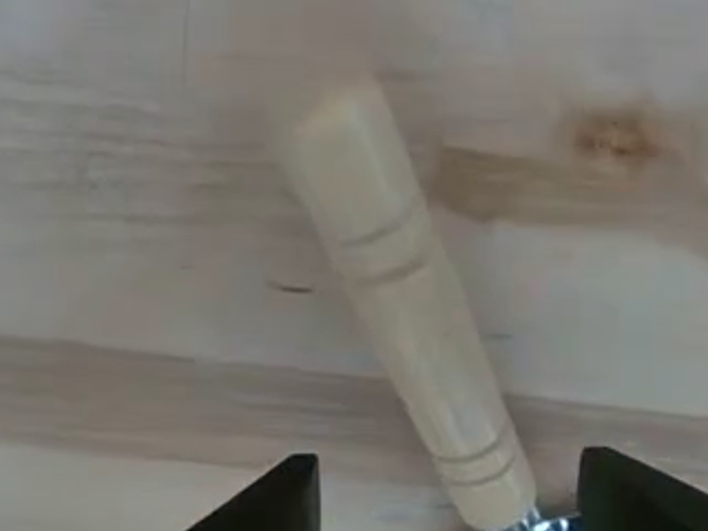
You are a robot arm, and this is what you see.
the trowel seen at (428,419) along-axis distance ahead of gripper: 1 inch.
